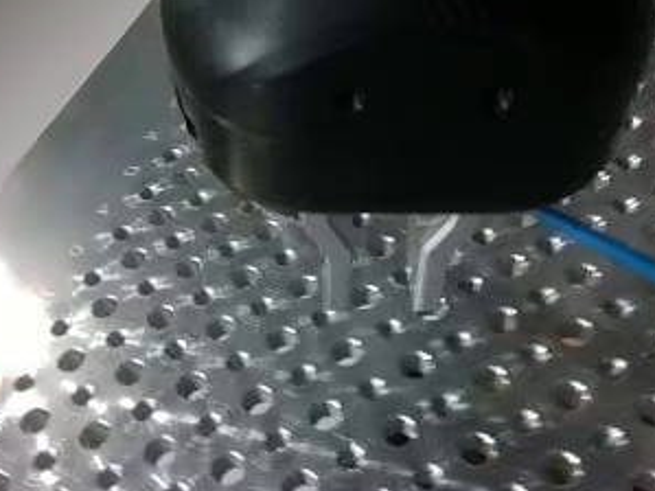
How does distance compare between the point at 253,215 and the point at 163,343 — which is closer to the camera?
the point at 163,343

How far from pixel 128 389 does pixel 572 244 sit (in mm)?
139

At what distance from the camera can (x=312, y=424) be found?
0.176 m

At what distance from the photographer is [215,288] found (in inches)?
8.32

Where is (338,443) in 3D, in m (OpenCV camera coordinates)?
(0.003, 0.052, 0.172)

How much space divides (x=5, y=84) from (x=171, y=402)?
0.198 metres

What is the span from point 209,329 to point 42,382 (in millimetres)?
51

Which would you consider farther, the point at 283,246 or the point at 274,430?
the point at 283,246

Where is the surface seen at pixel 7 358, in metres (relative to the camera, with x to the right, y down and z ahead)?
(-0.098, 0.035, 0.205)

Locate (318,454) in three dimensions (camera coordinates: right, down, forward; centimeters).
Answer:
(-0.2, 5.4, 17.1)

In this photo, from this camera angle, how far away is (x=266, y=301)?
205 mm

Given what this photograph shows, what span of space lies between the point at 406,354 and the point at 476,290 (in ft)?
0.098

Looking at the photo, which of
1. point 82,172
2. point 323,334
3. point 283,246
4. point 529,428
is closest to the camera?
point 529,428

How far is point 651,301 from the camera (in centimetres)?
18.6

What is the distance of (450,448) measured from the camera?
0.547 ft

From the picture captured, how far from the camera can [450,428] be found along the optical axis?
0.170 m

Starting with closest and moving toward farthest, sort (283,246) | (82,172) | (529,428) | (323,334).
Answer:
(529,428), (323,334), (283,246), (82,172)

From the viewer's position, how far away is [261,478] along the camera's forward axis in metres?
0.169

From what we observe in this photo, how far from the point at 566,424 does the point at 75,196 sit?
0.609ft

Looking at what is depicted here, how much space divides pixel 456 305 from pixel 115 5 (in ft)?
0.832

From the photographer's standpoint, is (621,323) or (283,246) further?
(283,246)

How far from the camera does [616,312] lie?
0.608 feet

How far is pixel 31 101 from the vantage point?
0.296m
